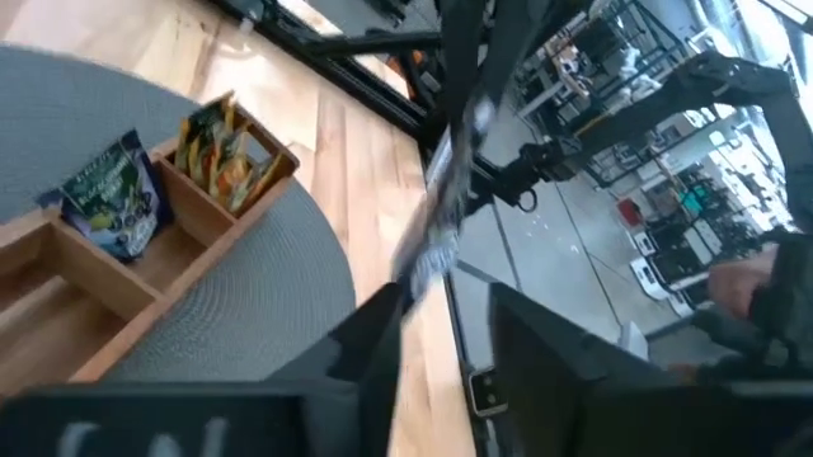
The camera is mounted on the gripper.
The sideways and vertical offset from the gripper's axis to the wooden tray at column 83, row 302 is 0.197 meters left and 0.062 meters down.
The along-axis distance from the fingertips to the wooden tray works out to 0.107 meters.
